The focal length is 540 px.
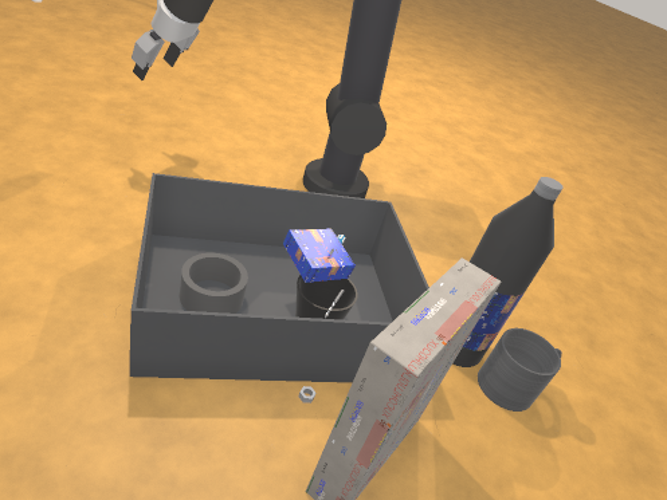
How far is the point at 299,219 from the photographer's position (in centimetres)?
92.8

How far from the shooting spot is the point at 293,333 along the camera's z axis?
2.203 feet

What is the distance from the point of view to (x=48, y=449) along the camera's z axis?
574 mm

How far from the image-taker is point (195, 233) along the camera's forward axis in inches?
35.82

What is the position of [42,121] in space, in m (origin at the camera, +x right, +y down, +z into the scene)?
(-0.598, -0.264, 1.092)

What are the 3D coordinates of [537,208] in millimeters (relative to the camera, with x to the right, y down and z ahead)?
(260, -53, 696)

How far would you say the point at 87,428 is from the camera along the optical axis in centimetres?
60.4

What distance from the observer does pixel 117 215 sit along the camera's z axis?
3.010ft

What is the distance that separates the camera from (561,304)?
1042 mm

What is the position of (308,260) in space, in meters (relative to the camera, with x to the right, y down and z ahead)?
(-0.036, 0.015, 0.757)

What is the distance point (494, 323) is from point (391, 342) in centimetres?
36.7

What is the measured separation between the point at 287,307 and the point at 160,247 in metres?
0.24

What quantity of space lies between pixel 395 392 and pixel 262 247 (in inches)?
20.71

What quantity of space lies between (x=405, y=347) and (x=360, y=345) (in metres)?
0.25

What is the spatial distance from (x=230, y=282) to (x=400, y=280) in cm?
27.1

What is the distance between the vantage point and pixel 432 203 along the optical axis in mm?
1233

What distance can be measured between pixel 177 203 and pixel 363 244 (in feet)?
1.10

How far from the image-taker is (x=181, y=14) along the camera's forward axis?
0.85m
